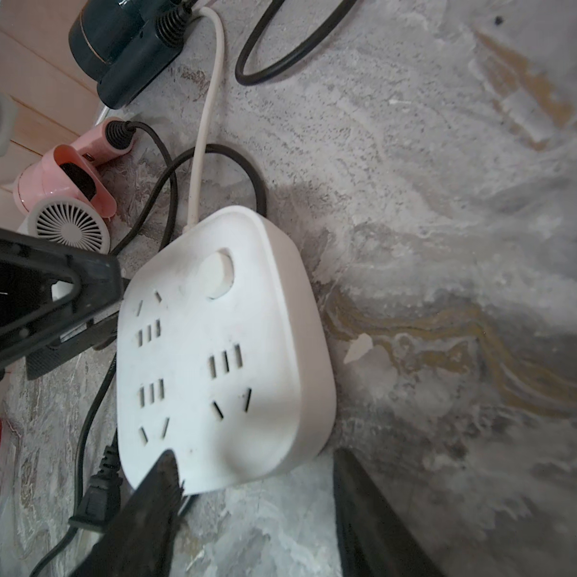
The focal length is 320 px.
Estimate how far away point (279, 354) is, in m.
0.10
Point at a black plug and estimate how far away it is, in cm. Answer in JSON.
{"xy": [98, 508], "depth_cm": 18.1}
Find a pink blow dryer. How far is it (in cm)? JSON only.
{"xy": [63, 175], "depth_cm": 28.1}
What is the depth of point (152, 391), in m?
0.13
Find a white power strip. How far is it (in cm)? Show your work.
Pixel: (223, 377)
Endpoints: (187, 232), (241, 482)
Span in the image = √((241 − 187)² + (482 − 232)²) = 256 px
Actual span ≈ 9.2 cm
Depth = focal length × actual span ÷ span in the image = 320 × 9.2 ÷ 256 = 11.5 cm
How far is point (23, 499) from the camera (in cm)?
30.4
